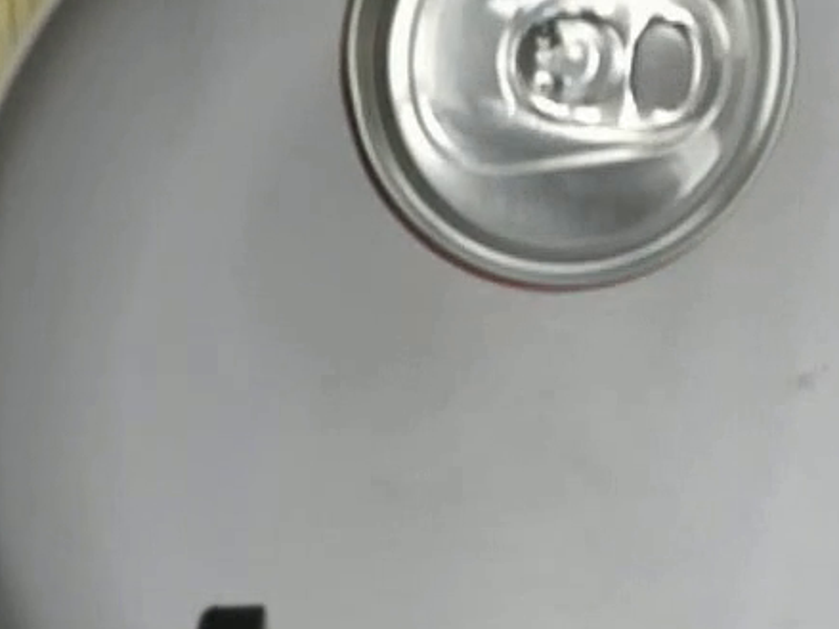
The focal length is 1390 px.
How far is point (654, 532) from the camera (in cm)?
29.4
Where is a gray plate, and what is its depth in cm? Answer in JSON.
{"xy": [646, 524], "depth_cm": 29.4}
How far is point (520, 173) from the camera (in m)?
0.174
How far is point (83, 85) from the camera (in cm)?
26.7
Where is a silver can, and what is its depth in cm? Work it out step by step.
Pixel: (570, 12)
Endpoints: (344, 56), (792, 56)
Apparent size = 792 − 344 = 448 px
True size ≈ 5.5 cm
Distance from the camera = focal length × true size / apparent size = 1390 × 5.5 / 448 = 17.1 cm
